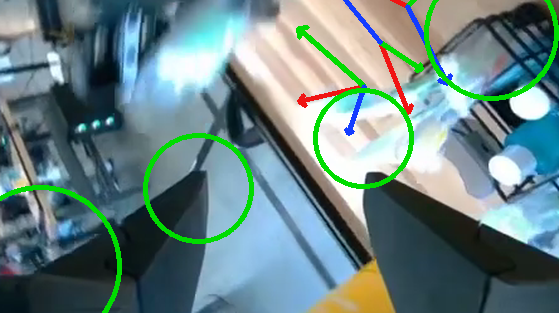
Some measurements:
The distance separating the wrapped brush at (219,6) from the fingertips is 0.076 m.
